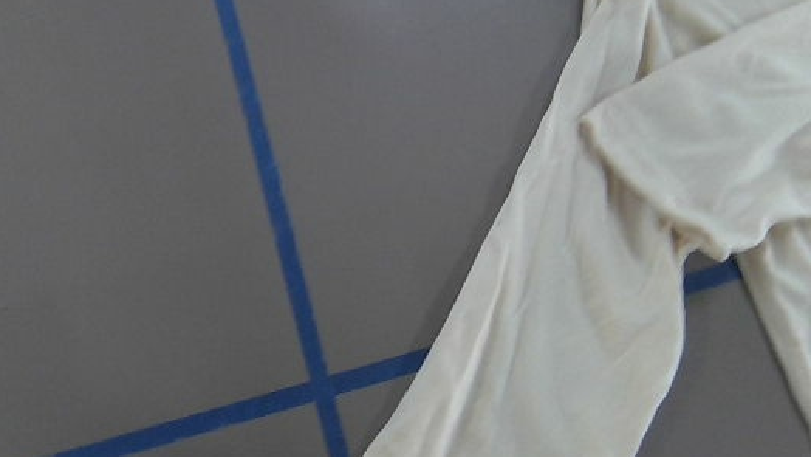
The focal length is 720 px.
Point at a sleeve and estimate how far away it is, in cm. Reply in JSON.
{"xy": [708, 135], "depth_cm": 37.6}
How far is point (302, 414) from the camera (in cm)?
34.7
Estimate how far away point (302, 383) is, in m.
0.350
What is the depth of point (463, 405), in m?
0.342
